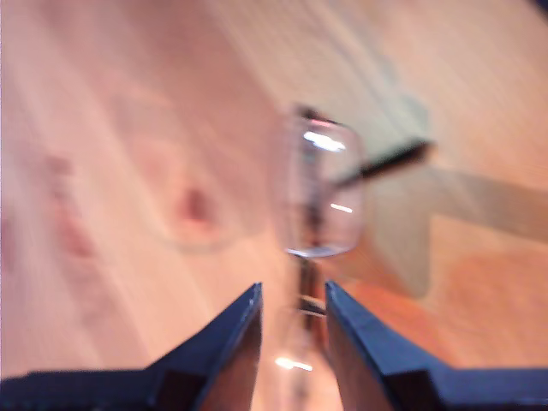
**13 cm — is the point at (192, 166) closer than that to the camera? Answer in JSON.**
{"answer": false}

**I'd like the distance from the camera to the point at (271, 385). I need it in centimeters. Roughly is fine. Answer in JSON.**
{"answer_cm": 18}

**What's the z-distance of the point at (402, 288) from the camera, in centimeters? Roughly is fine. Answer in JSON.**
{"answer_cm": 15}

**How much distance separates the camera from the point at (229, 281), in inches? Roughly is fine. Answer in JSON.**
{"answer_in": 7}

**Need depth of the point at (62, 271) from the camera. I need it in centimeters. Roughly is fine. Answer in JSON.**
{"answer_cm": 25}

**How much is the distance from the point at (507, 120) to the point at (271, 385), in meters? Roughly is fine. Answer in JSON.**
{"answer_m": 0.15}

